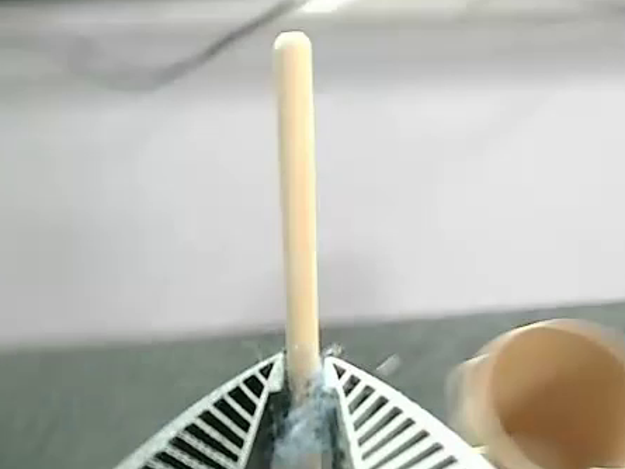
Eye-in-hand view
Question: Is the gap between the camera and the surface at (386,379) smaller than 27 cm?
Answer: no

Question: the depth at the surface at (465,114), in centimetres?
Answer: 39.8

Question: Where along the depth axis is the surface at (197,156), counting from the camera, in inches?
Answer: 16.3

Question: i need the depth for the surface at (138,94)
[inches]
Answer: 15.2

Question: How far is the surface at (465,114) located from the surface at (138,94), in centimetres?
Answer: 19.9

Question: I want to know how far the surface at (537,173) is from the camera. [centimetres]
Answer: 43.0

